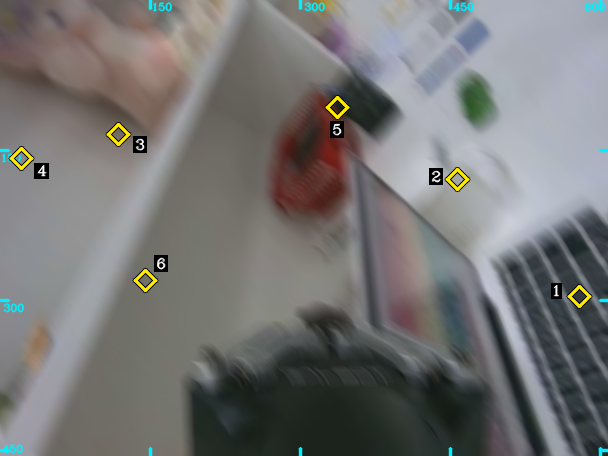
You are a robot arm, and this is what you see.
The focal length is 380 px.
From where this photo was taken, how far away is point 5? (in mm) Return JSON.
{"estimate_mm": 704}
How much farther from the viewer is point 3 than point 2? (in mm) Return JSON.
{"estimate_mm": 378}
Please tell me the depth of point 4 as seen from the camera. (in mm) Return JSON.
{"estimate_mm": 619}
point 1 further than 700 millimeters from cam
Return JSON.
{"estimate": false}
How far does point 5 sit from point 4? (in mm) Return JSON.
{"estimate_mm": 553}
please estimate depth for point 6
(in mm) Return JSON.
{"estimate_mm": 512}
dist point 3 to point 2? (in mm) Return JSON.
{"estimate_mm": 659}
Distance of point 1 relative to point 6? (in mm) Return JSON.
{"estimate_mm": 486}
